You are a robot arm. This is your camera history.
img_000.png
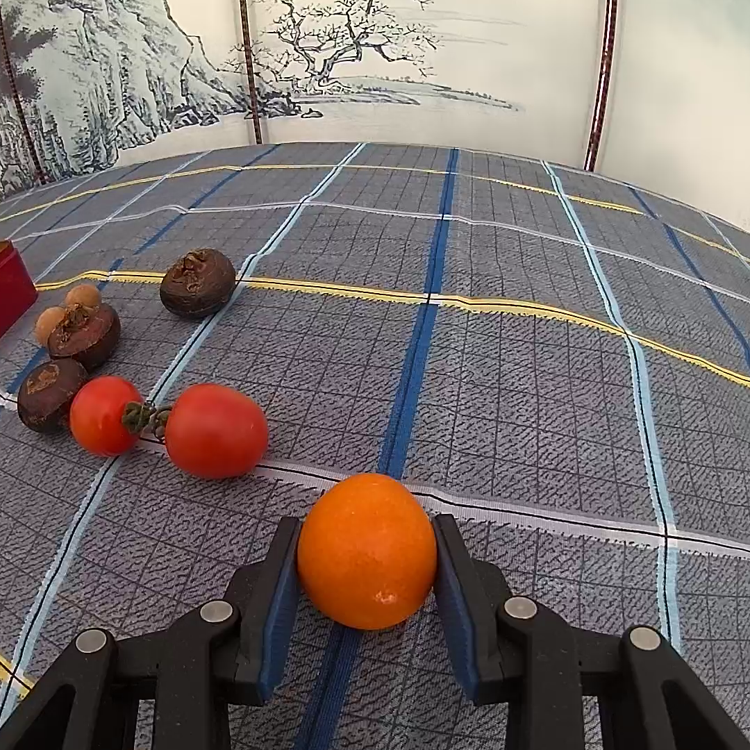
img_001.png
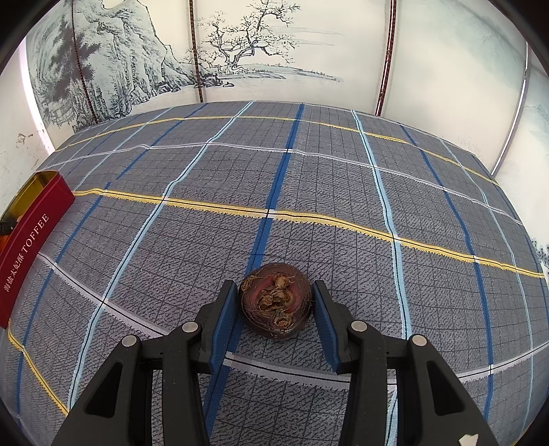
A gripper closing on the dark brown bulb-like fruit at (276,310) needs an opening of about 37 mm.
